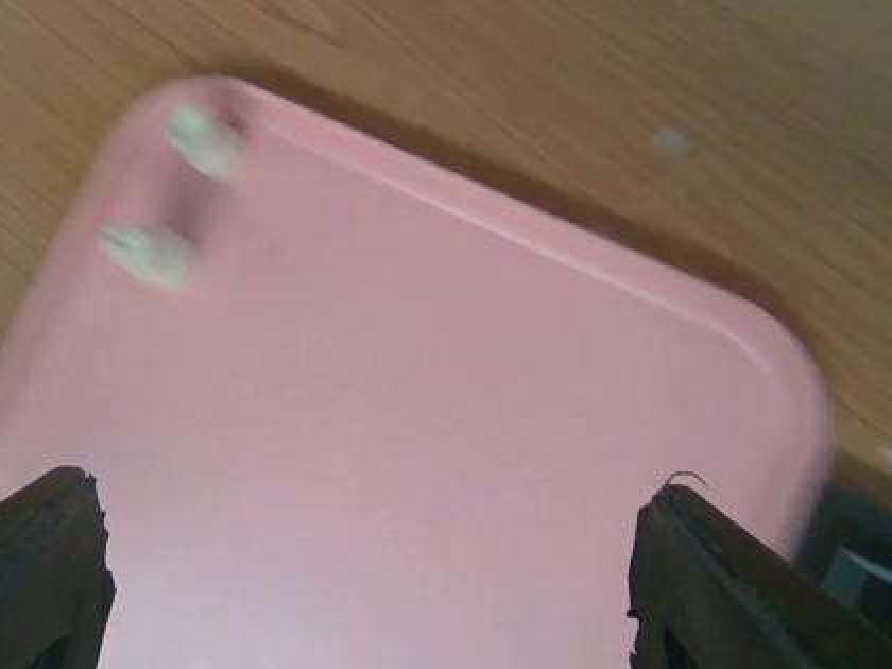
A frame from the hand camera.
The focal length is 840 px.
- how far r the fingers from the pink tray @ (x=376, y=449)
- It's 6.0 inches.
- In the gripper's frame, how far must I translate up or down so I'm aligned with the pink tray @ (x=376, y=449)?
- Move 3.6 inches down.
